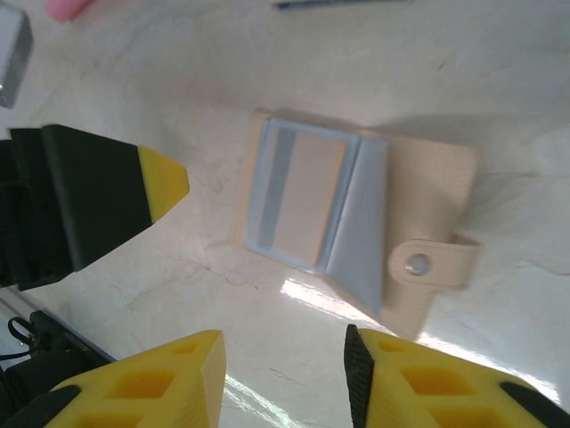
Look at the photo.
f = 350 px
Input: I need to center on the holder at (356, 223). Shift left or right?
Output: right
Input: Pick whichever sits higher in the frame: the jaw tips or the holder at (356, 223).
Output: the holder at (356, 223)
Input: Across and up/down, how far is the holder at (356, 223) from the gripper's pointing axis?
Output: 46 millimetres to the right, then 30 millimetres down
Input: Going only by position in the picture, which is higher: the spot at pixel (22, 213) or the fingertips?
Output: the spot at pixel (22, 213)
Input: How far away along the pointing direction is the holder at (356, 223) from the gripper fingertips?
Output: about 128 millimetres
